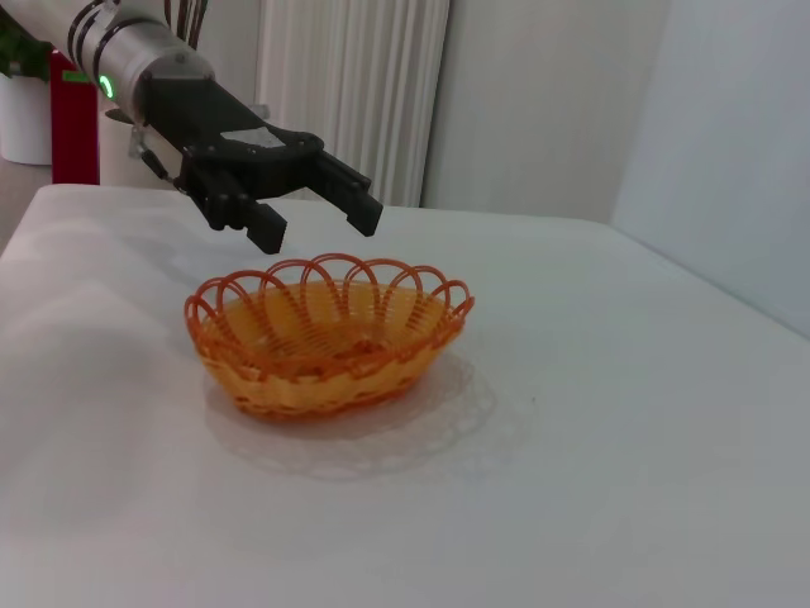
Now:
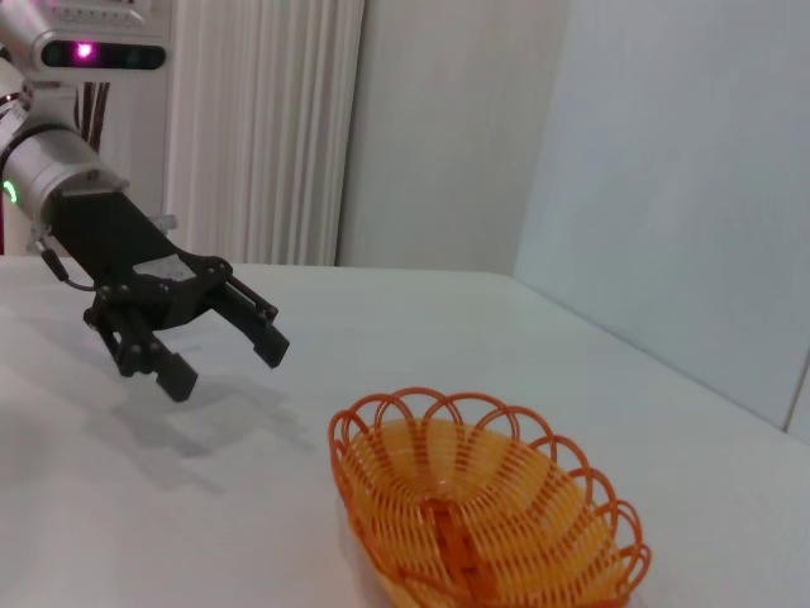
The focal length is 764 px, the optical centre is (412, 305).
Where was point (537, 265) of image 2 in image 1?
[634, 212]
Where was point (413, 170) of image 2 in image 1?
[504, 112]
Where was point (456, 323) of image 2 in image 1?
[546, 267]
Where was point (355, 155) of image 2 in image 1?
[444, 95]
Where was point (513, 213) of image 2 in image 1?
[608, 158]
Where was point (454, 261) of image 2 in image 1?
[542, 208]
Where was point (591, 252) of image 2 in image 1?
[696, 199]
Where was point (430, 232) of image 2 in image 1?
[519, 177]
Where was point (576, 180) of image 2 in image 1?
[684, 121]
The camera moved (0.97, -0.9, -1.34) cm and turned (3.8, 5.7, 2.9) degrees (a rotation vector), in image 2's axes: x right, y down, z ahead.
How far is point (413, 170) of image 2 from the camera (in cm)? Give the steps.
In image 1: (504, 112)
Lens distortion: small
With the camera's turn undone = (504, 112) rotated by (-3.8, -5.7, -2.9) degrees = (418, 164)
Parallax in y = 164 - 170 = -6 px, too small to triangulate
Depth ~ 155.3 cm
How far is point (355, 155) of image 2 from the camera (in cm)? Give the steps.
In image 1: (444, 95)
Lens distortion: small
With the camera's turn undone = (444, 95) rotated by (-3.8, -5.7, -2.9) degrees = (359, 149)
Parallax in y = 149 - 155 = -6 px, too small to triangulate
Depth ~ 188.2 cm
